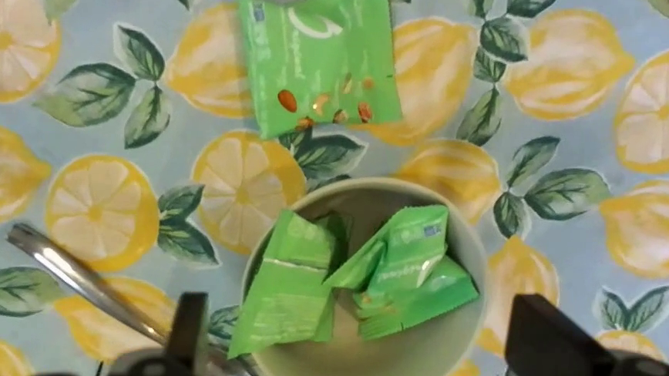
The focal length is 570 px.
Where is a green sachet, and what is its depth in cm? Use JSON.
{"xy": [319, 41], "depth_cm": 32.8}
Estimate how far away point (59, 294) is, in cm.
38.3
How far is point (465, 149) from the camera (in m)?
0.368
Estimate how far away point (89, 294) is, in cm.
37.7
